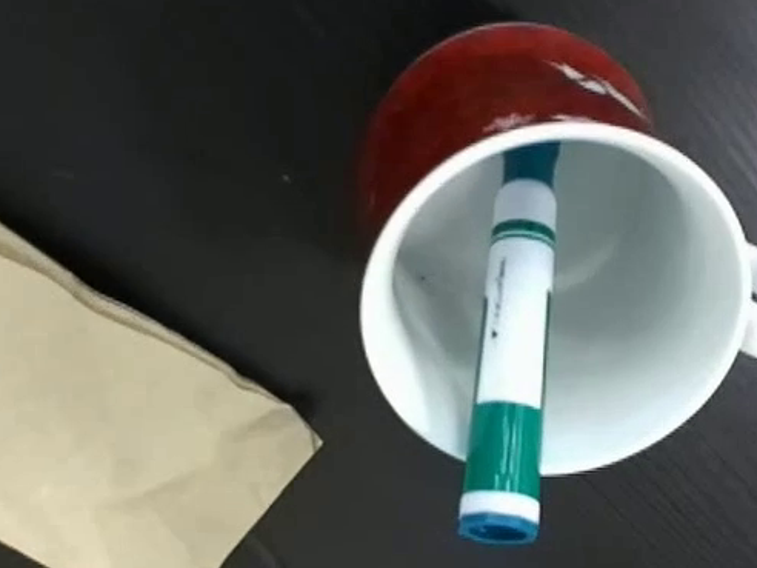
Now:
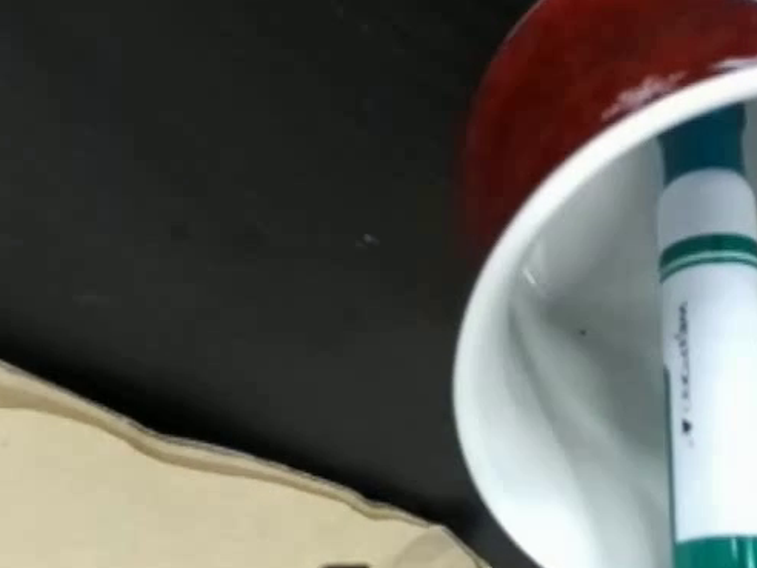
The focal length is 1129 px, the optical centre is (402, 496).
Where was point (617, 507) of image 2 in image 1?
[440, 387]
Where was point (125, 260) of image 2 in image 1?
[99, 153]
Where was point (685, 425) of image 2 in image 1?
[493, 333]
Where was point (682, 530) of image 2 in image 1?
[481, 396]
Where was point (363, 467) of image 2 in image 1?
[239, 349]
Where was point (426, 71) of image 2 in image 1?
[353, 71]
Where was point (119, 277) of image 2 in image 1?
[90, 165]
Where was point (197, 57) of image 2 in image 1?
[194, 20]
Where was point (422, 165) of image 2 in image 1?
[335, 135]
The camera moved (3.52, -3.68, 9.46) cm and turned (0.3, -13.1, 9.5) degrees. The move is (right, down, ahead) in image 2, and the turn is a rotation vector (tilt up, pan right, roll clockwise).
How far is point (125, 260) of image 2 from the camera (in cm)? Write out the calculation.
Same point in image 1: (99, 153)
Lens distortion: small
With the camera's turn undone = (99, 153) rotated by (-0.3, 13.1, -9.5) degrees = (314, 204)
Disparity in x = 314 − 125 = 189 px
Pixels from centre = 314 − 402 = -88 px
Depth = (focal length × move right − pixels from centre × move ahead) ÷ disparity = (1129 × 3.52 − (-88) × 9.46) ÷ 189 = (3974.08 − (-832.48)) ÷ 189 = 4806.56 ÷ 189 = 25.4 cm
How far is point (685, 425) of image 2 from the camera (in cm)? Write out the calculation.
Same point in image 1: (493, 333)
Lens distortion: small
With the camera's turn undone = (493, 333) rotated by (-0.3, 13.1, -9.5) degrees = (731, 297)
Disparity in y = 297 − 425 = -128 px
Pixels from centre = 297 − 496 = -199 px
Depth = (focal length × move down − pixels from centre × move ahead) ÷ disparity = (1129 × (-3.68) − (-199) × 9.46) ÷ (-128) = (-4154.72 − (-1882.54)) ÷ (-128) = -2272.18 ÷ (-128) = 17.8 cm
